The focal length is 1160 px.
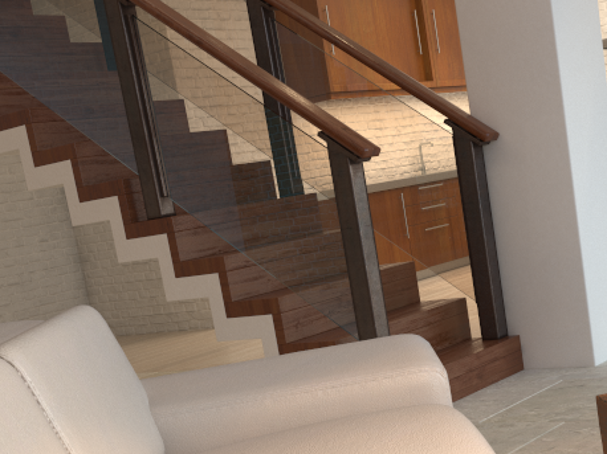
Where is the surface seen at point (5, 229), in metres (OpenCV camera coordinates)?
(-2.43, 0.05, 9.79)

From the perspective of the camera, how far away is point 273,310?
4681 mm

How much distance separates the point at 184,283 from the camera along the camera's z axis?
4969mm

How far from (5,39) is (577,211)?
2661 mm

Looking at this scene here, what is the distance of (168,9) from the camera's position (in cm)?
490

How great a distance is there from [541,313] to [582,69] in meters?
1.04

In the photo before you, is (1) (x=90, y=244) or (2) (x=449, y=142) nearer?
(2) (x=449, y=142)

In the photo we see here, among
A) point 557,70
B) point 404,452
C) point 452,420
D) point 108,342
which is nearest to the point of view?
point 404,452

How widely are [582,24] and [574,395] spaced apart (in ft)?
5.39

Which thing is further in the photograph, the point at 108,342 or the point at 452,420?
the point at 108,342

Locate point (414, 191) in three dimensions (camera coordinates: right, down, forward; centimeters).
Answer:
(50, -15, 532)

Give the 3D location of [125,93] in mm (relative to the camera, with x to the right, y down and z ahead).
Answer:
(-735, -536, 5044)

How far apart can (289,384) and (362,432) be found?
476 mm

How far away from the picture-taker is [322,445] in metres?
2.22

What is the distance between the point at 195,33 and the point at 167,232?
2.66 ft

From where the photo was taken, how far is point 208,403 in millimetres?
2681

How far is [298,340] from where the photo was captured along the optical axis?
15.4 ft

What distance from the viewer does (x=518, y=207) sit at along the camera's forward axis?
5062mm

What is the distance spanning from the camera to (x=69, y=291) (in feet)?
33.4

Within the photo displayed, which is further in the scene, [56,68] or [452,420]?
[56,68]

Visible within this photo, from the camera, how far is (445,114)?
512 centimetres

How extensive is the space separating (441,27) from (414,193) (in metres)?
6.57

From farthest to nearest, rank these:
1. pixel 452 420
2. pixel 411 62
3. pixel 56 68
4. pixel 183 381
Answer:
pixel 411 62
pixel 56 68
pixel 183 381
pixel 452 420
